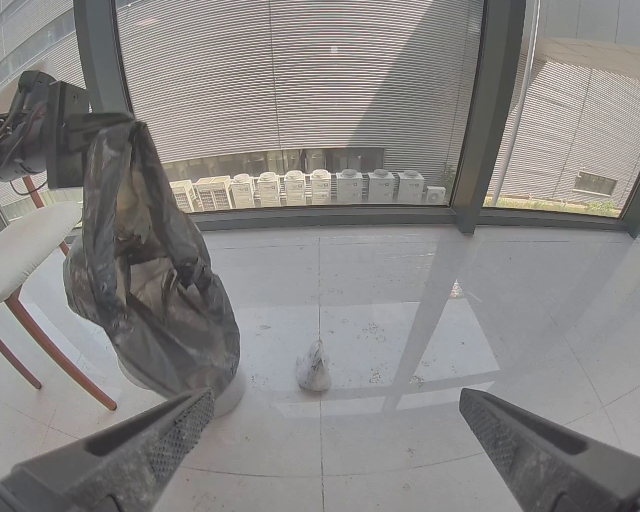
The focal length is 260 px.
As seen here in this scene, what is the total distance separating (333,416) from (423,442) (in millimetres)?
214

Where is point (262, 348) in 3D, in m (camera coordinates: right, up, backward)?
(-0.160, -0.250, -0.674)

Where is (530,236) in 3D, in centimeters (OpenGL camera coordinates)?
(102.9, 10.5, -102.8)

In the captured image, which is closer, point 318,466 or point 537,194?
point 318,466

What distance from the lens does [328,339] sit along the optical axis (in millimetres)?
690

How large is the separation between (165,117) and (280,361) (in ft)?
3.323

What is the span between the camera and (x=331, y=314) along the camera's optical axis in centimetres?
75.6

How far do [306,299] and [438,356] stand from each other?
425 millimetres

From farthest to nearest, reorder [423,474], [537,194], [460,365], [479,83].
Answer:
1. [537,194]
2. [479,83]
3. [460,365]
4. [423,474]

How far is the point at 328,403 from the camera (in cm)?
55.4

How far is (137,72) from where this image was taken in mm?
775

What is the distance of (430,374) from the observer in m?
0.585

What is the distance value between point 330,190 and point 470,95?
0.720 m

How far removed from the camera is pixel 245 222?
3.582 feet

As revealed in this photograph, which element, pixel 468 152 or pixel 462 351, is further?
pixel 468 152

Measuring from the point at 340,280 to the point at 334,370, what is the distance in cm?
32.1

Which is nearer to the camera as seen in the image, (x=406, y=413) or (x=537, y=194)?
(x=406, y=413)

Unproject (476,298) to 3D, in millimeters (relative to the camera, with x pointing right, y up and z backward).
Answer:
(522, -140, -765)

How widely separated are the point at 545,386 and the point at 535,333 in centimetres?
18.8

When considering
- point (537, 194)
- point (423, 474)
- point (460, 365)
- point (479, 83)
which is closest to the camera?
point (423, 474)

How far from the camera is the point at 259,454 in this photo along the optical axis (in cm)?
46.8

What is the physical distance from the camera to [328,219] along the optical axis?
1086mm

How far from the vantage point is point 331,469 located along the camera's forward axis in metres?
0.440
